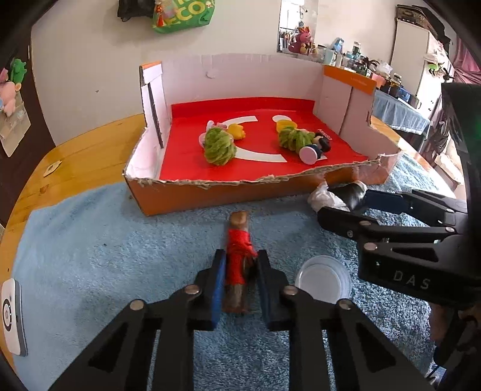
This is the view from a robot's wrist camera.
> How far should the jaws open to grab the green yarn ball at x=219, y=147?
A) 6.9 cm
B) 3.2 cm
B) 3.2 cm
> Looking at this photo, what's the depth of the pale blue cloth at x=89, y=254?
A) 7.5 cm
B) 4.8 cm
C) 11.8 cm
C) 11.8 cm
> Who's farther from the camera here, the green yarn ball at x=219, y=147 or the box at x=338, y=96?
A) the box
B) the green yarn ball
A) the box
